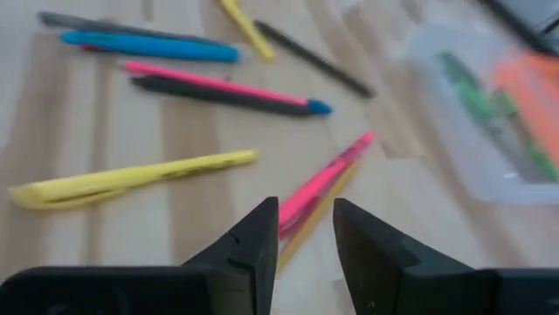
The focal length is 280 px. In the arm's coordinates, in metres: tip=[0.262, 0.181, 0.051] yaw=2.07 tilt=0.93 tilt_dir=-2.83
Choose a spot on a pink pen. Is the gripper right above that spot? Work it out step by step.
Pink pen: pixel (327, 178)
Where the gripper would land: (265, 253)
Error right in the image ≈ 0.045 m
Error up in the image ≈ 0.058 m
Image right, in the arm's axes = (cos(yaw), sin(yaw)) = (cos(2.07), sin(2.07)) = (-0.479, 0.878)
Image up, in the arm's axes = (-sin(yaw), cos(yaw)) = (-0.878, -0.479)
Move = error right × image right + error up × image up = 0.045 × (-0.479, 0.878) + 0.058 × (-0.878, -0.479) = (-0.072, 0.012) m
Target = tip + move = (0.262, 0.181) + (-0.072, 0.012) = (0.190, 0.193) m
Length of the move = √((-0.072)² + 0.012²) = 0.073 m
Lined up (within 0.02 m)? 0.073 ≥ 0.02, so no
